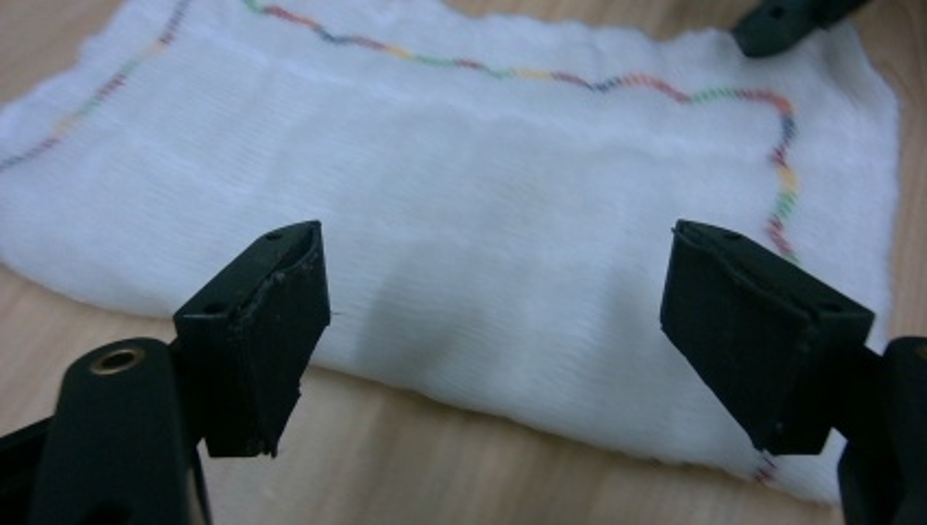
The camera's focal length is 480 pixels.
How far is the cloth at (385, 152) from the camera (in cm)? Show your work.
Real span ≈ 28.4 cm
Opposite edges: (63, 73), (889, 277)
Apparent span = √((889 - 63)² + (277 - 73)²) = 851 px
Depth = focal length · real span / apparent span = 480 · 28.4 / 851 = 16.0 cm
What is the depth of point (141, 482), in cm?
4.8
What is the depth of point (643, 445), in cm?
11.4
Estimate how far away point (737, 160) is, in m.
0.146
